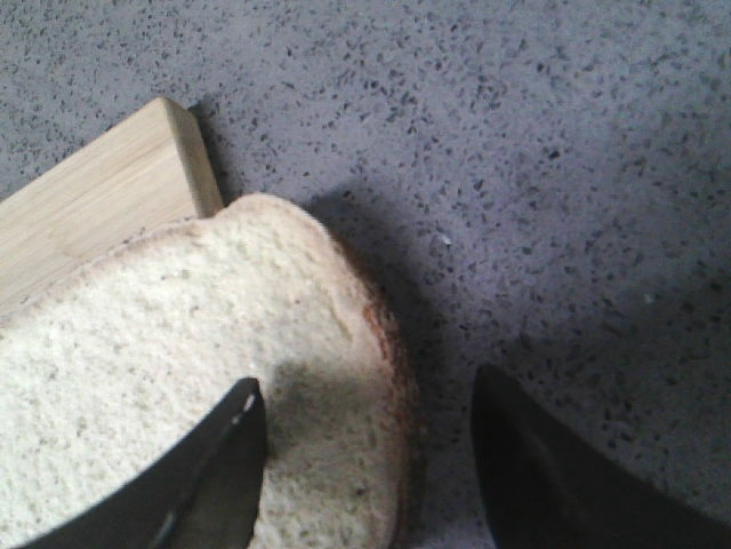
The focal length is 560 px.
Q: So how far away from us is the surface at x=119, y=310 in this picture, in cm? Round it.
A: 15
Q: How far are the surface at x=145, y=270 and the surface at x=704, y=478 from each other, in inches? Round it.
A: 6
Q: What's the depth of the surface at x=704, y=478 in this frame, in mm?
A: 121
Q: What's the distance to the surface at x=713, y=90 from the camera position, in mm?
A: 139
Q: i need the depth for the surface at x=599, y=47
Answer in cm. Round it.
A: 15
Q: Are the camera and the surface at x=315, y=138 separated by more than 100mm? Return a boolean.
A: True
